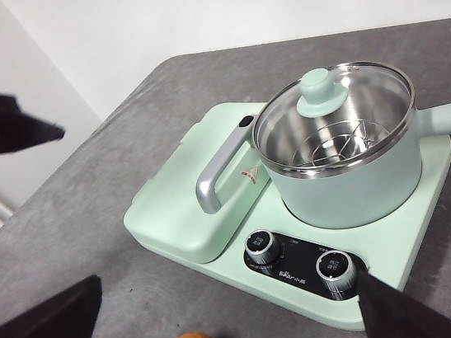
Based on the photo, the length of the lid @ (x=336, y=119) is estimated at 6.0 in.
